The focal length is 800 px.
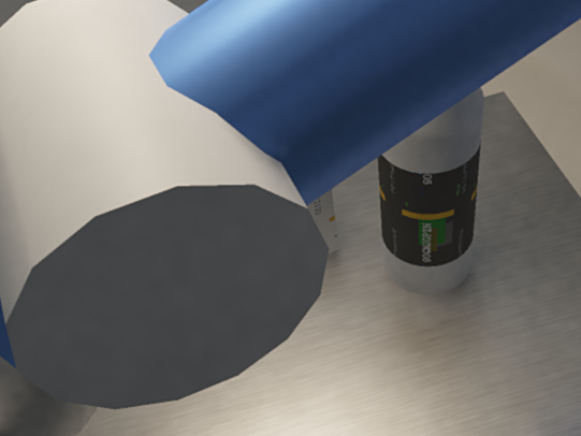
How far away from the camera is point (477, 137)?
1.865 feet

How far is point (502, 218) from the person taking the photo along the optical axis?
2.388ft

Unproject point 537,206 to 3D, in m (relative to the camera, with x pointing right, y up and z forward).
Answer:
(0.224, 0.010, 0.732)

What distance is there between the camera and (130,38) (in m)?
0.266

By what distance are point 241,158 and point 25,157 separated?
66mm

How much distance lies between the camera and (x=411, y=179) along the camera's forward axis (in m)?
0.580

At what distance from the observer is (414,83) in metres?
0.259

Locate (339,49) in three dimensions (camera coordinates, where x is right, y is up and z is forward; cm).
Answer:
(1.5, 5.2, 24.8)

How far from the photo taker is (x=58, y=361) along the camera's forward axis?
246 mm

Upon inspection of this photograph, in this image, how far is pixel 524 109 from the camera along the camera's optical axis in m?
0.816

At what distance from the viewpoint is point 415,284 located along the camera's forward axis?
2.219ft

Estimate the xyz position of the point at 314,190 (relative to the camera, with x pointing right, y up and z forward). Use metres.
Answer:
(0.008, 0.009, 0.273)

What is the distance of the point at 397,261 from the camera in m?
0.667
